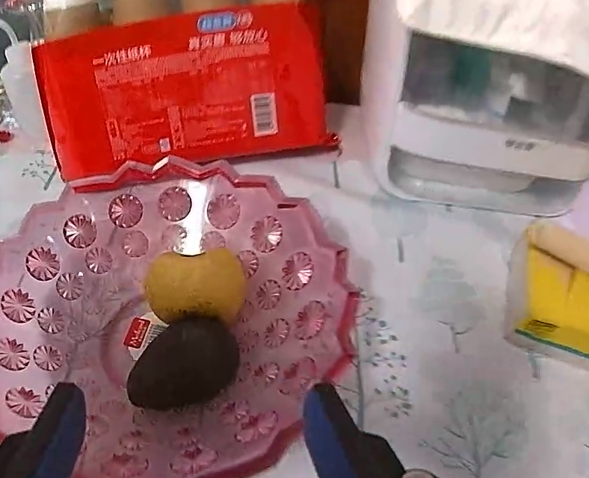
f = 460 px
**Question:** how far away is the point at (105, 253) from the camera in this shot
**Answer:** 360 mm.

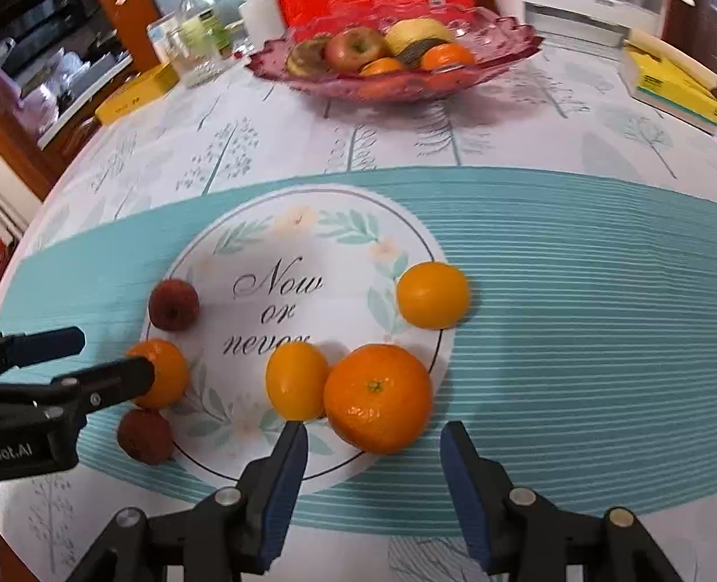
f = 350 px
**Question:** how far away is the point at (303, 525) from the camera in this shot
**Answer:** 133 mm.

